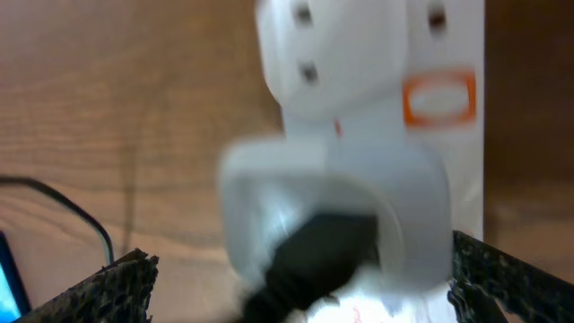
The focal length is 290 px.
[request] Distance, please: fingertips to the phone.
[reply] 358 mm
